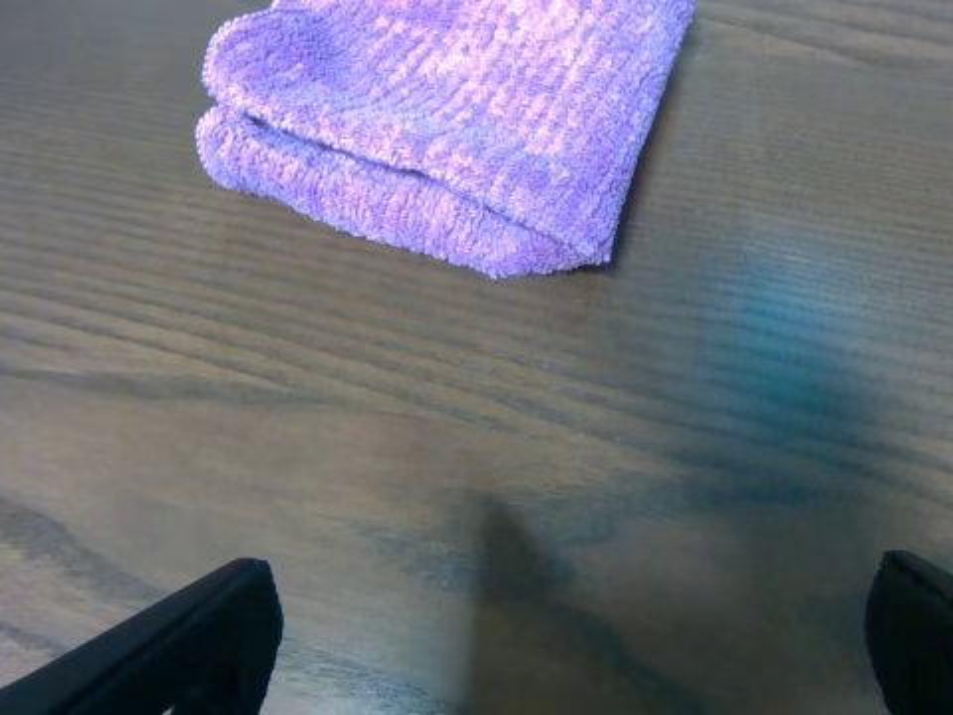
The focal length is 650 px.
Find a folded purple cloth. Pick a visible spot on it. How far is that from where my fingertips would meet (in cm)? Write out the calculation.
Where the fingertips would meet: at (555, 587), depth ≈ 9.5 cm
Folded purple cloth: at (449, 120), depth ≈ 21.4 cm
Forward = object depth - fingertip depth = 21.4 - 9.5 = 11.9 cm
Right of the fingertips ≈ -3.6 cm
Down from the fingertips ≈ -11.3 cm
Total distance = √(forward² + right² + down²) = √(11.9² + (-3.6)² + (-11.3)²) = 16.8 cm
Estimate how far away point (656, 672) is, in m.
0.16
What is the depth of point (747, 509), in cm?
17.8
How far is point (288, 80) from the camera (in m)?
0.22
